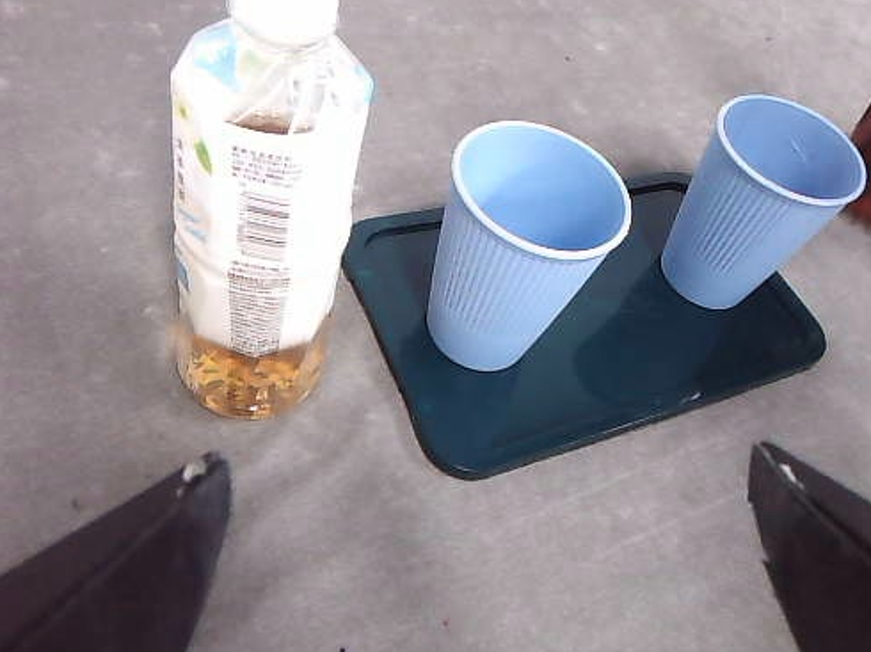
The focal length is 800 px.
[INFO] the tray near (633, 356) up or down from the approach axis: Down
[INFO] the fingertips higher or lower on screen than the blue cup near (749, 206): Lower
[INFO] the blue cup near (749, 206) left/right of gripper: Right
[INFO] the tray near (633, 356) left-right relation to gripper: Right
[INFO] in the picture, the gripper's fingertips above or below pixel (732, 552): Above
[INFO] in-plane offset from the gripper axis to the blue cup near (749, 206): 0.132 m to the right, 0.040 m down
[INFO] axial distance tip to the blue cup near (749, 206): 0.298 m
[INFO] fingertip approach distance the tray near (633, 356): 0.298 m
